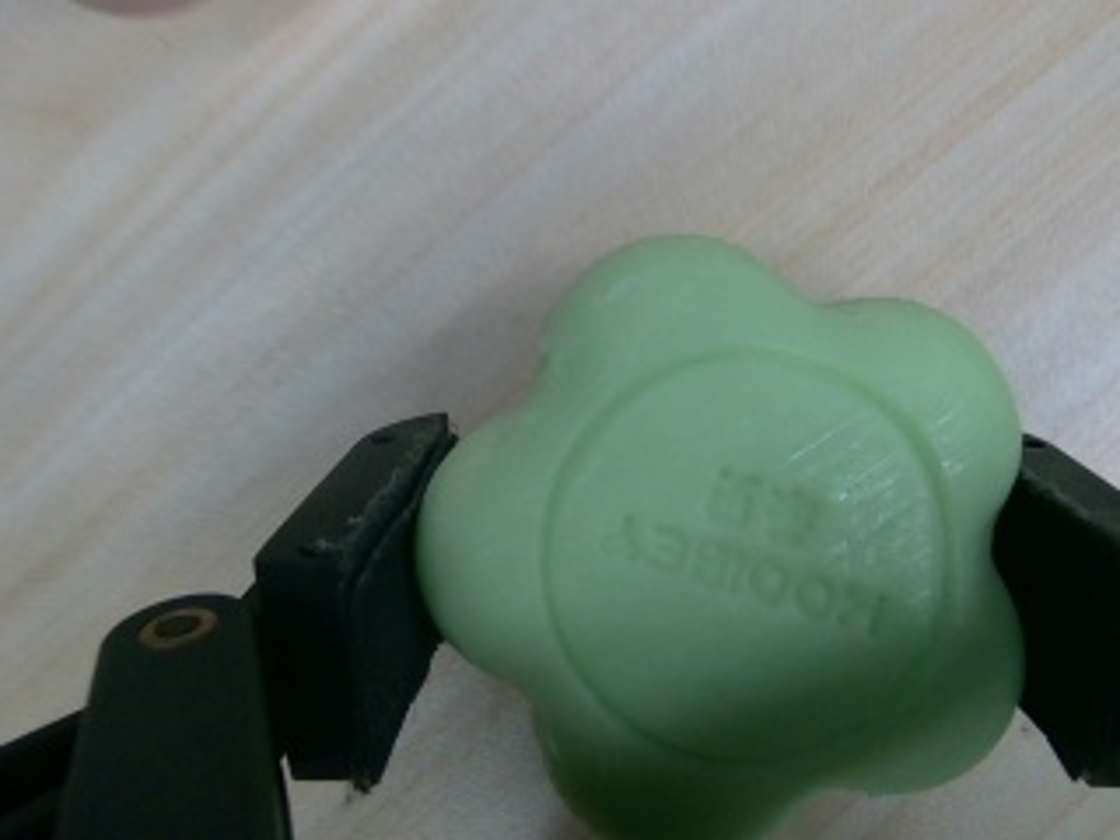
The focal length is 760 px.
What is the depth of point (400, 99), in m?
0.12
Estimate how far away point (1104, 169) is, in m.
0.12
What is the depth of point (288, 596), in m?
0.07
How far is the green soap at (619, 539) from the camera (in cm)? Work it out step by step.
Actual size ~ 5.5 cm
Edges: (421, 539), (988, 539)
Apparent size = 988 - 421 = 567 px
Distance from the camera = focal length * actual size / apparent size = 760 * 5.5 / 567 = 7.4 cm
